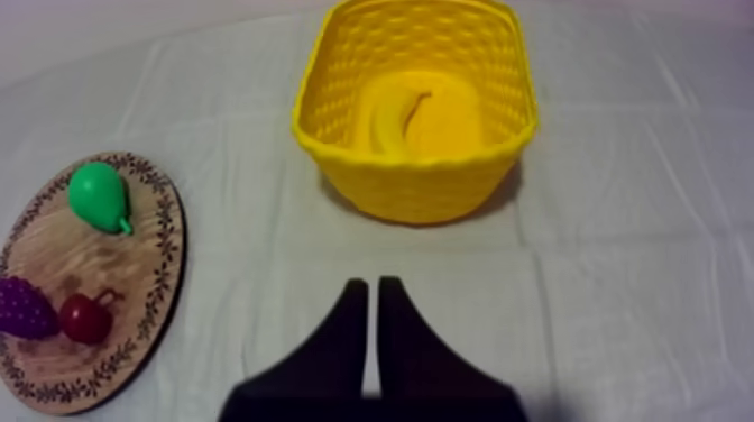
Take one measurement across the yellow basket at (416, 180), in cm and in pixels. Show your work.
Actual size ≈ 17.8 cm
Edge pixels: (292, 112), (538, 112)
Size in the image = 538 - 292 = 246 px
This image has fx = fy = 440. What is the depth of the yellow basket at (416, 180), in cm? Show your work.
Distance = focal length * actual size / size in the image = 440 * 17.8 / 246 = 31.8 cm
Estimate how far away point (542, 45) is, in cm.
48.6
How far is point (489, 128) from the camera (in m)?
0.403
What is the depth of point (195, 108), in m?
0.471
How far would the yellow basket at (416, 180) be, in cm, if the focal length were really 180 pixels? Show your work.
Distance = focal length * actual size / size in the image = 180 * 17.8 / 246 = 13.0 cm
